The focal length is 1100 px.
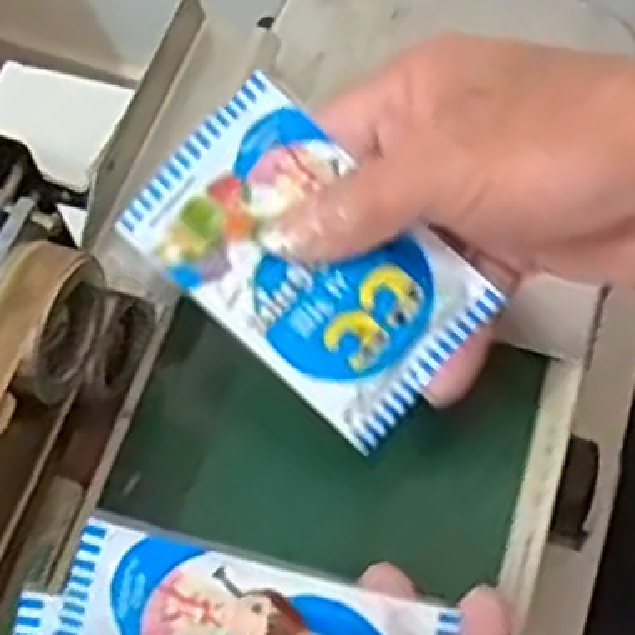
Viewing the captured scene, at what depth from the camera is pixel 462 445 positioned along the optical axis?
39.8cm

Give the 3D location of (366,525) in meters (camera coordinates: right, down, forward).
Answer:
(0.018, 0.074, 0.392)

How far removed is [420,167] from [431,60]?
0.136 ft

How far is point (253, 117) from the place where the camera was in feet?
1.118

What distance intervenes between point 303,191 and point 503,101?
72 millimetres

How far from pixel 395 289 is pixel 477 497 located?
0.321 ft

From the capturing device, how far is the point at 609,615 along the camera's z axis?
0.578m

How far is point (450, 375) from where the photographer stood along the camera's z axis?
0.340 meters

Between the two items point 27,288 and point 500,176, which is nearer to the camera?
point 500,176

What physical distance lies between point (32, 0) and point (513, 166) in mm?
1198

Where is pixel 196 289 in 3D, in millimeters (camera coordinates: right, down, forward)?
(-37, -8, 338)

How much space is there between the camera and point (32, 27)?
141.0cm

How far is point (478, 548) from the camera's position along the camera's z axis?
38.9cm

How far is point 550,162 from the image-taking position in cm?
28.5

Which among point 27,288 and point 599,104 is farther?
point 27,288

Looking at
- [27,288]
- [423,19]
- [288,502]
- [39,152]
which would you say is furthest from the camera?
[39,152]

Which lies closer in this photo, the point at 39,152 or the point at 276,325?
the point at 276,325

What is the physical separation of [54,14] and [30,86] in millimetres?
739

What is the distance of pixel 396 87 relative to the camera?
0.326 m

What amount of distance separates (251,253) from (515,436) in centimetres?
12.6

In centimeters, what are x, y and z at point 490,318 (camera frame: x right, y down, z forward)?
(5.4, 0.0, 34.1)

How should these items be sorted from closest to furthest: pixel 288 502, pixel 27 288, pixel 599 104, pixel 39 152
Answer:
pixel 599 104 < pixel 27 288 < pixel 288 502 < pixel 39 152

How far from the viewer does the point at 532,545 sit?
36.2 cm
